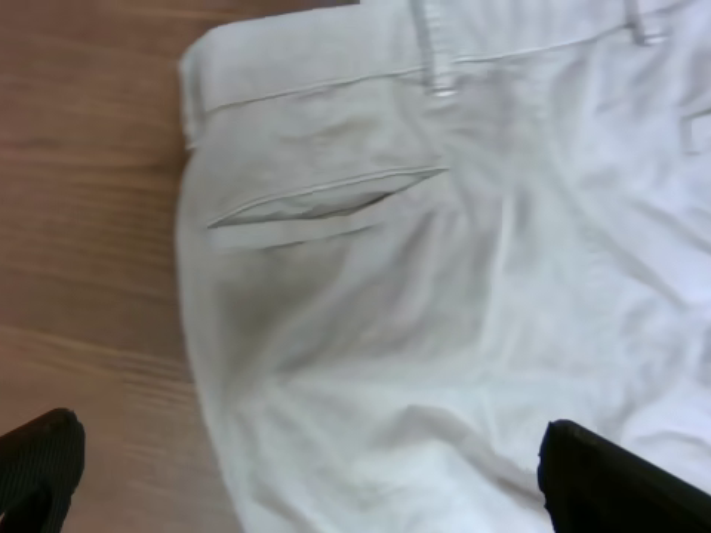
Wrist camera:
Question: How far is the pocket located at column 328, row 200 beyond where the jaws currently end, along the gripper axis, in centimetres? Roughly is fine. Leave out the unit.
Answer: 20

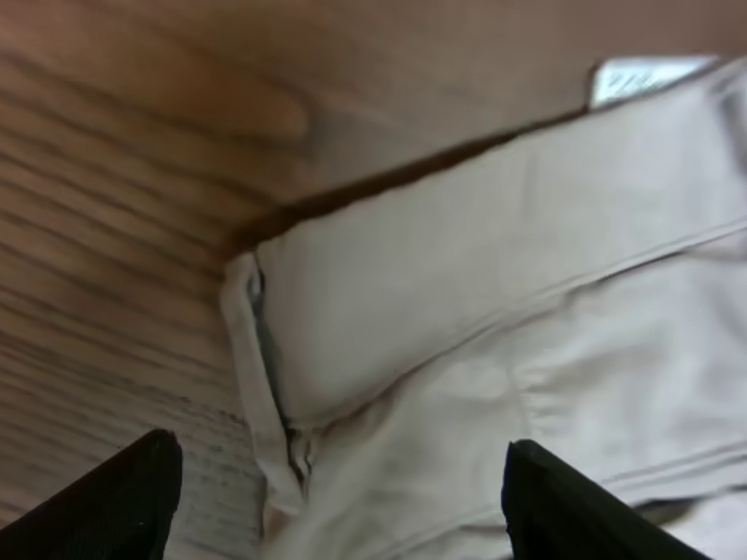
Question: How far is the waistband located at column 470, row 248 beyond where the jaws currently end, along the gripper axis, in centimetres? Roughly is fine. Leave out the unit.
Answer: 4

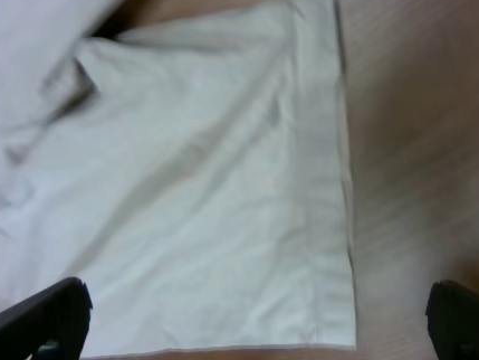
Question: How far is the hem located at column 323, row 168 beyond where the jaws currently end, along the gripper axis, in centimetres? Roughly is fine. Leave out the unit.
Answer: 16

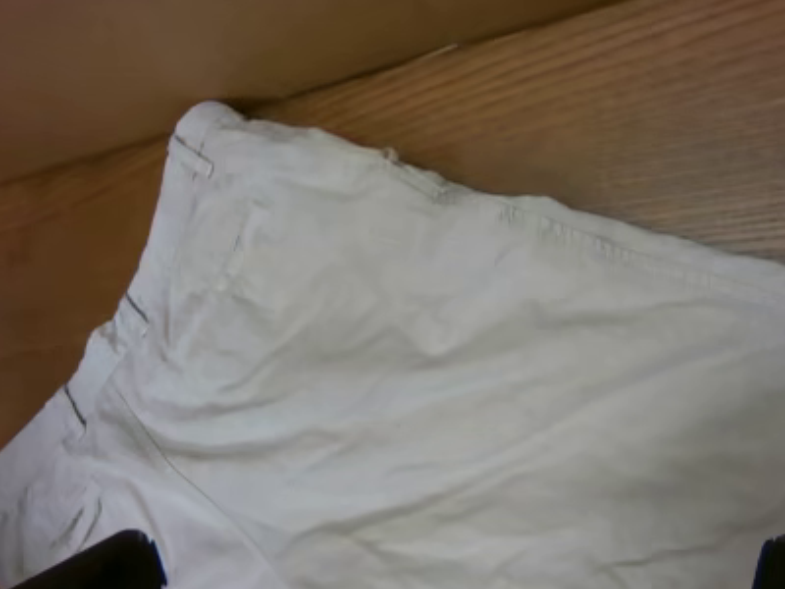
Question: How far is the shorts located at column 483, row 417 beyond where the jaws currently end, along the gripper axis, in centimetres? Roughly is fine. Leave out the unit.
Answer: 27

